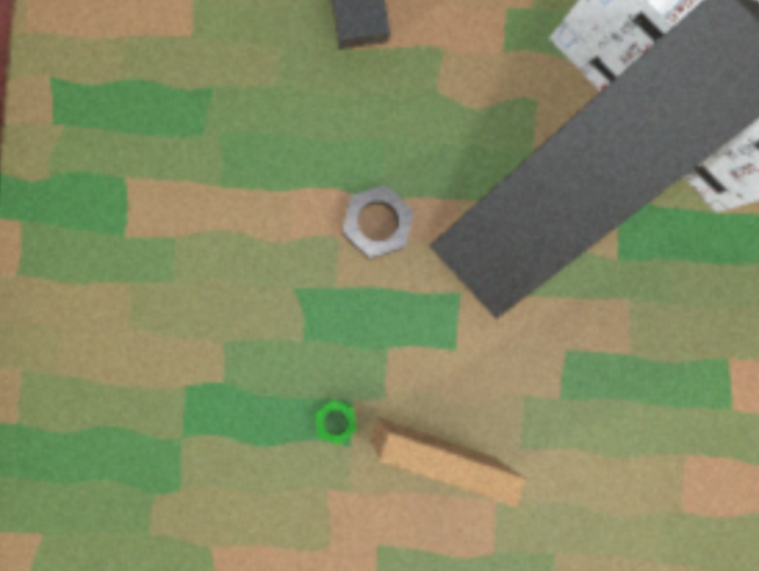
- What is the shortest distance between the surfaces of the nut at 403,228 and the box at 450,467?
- Approx. 7.9 centimetres.
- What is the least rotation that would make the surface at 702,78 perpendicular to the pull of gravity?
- Approx. 47 degrees.
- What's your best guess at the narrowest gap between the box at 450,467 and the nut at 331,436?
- Approx. 0.8 centimetres.
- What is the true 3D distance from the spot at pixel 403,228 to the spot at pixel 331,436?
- Approx. 10.8 centimetres.
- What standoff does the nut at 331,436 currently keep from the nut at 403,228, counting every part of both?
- Approx. 7.2 centimetres.
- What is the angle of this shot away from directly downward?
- Approx. 4 degrees.
